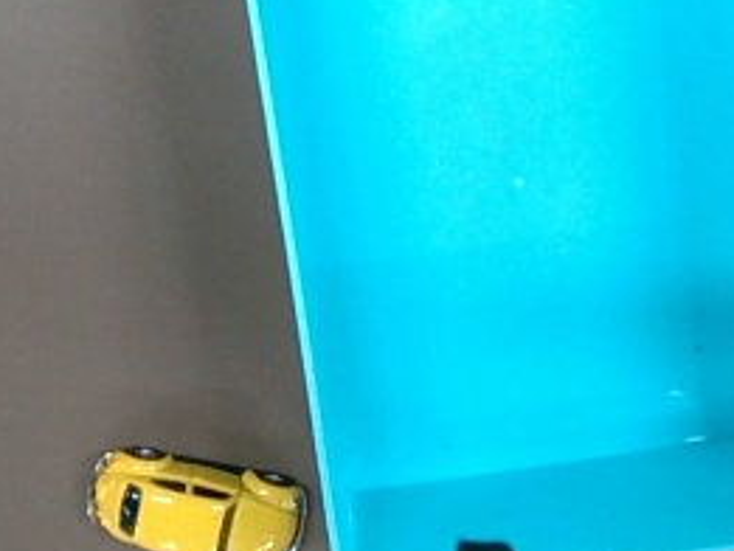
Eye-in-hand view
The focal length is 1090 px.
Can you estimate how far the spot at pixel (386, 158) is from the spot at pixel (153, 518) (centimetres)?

21.7 centimetres

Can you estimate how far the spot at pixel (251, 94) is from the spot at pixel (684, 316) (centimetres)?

25.0 centimetres

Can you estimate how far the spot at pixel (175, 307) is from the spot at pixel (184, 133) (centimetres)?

9.1 centimetres

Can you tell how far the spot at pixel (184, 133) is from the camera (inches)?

21.5 inches

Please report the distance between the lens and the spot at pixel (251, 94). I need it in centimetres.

54.5 centimetres

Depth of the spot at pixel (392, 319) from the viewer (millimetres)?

575 millimetres

